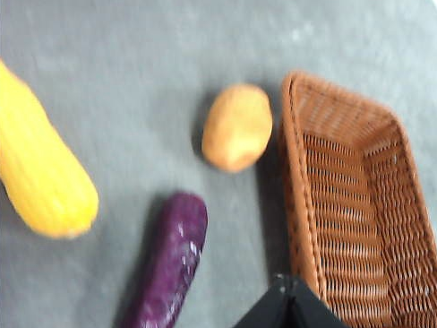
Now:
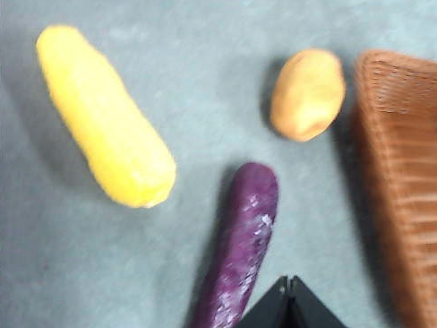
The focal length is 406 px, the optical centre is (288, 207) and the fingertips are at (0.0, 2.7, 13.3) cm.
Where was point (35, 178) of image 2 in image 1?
out of view
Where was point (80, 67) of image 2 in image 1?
[1, 96]
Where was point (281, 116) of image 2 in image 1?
[212, 147]
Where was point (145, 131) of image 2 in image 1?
[68, 160]
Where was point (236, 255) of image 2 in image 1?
[162, 283]
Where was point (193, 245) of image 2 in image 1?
[117, 274]
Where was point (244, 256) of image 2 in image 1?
[171, 284]
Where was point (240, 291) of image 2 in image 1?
[165, 319]
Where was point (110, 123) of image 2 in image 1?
[31, 152]
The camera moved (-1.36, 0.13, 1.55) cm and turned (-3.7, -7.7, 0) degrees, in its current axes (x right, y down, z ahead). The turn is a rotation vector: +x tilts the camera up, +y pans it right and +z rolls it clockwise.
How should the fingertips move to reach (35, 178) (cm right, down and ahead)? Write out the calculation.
In image 1: out of view, so can't triangulate
Depth ≈ 25.9 cm
Right of the camera = (x - centre x) * depth / focal length = (35 - 288) * 25.9 / 406 = -16.1 cm
Down from the camera = (y - centre y) * depth / focal length = (178 - 207) * 25.9 / 406 = -1.8 cm
From the fingertips = (right, down, depth) - fingertips = (-16.1, -1.8, 25.9) - (0.0, 2.7, 13.3) = (-16.1, -4.5, 12.6) cm
Would closing now pinch that exact spot? no
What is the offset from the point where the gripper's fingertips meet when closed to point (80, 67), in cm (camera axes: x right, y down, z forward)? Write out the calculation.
In image 1: (1, 96)
Lens distortion: small
Corrected for the turn = (1, 96) rotated by (3.7, 7.7, 0) degrees = (72, 77)
Disparity in y = 77 - 67 = 10 px
Pixels from centre = 77 - 207 = -130 px
Depth = (focal length * move down - pixels from centre * move ahead) / disparity = (406 * 0.13 - (-130) * 1.55) / 10 = (52.78 - (-201.5)) / 10 = 254.28 / 10 = 25.4 cm
Right of the camera = (x - centre x) * depth / focal length = (80 - 288) * 25.4 / 406 = -13.0 cm
Down from the camera = (y - centre y) * depth / focal length = (67 - 207) * 25.4 / 406 = -8.8 cm
From the fingertips = (right, down, depth) - fingertips = (-13.0, -8.8, 25.4) - (0.0, 2.7, 13.3) = (-13.0, -11.5, 12.1) cm
Would closing now pinch that exact spot? no
